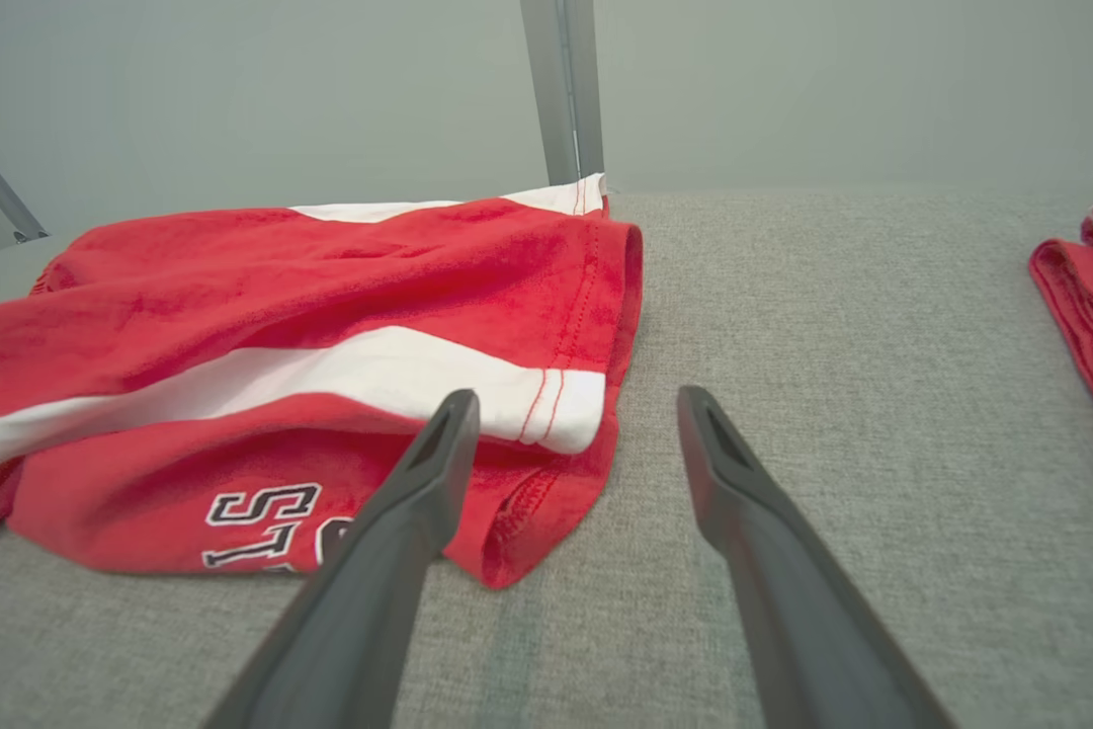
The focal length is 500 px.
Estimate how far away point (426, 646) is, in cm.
12.2
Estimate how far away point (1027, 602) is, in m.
0.113
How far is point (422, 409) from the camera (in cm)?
13.1
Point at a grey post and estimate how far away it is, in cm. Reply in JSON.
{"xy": [564, 91], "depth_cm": 56.8}
